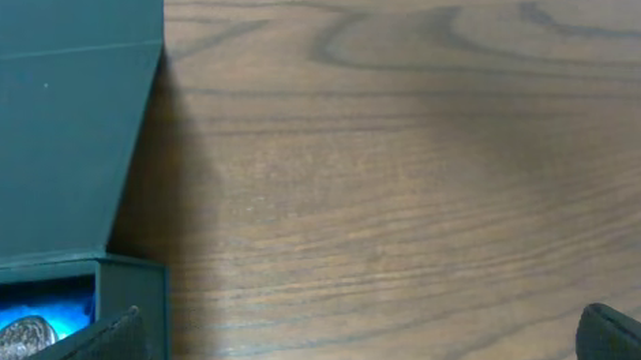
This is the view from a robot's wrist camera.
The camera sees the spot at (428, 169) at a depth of 31.0 centimeters.
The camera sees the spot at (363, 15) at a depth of 34.2 centimeters.
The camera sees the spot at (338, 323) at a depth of 29.0 centimeters.
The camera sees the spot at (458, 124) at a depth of 31.6 centimeters.
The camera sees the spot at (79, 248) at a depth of 23.4 centimeters.
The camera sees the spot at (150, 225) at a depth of 31.3 centimeters.
